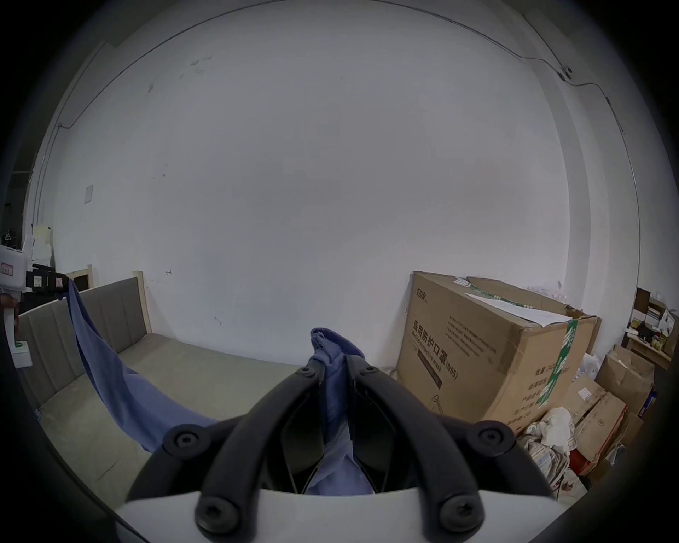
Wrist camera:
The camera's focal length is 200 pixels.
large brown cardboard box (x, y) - x=487, y=349
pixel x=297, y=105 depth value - 28.5 inches
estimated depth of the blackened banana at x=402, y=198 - Blackened banana not found
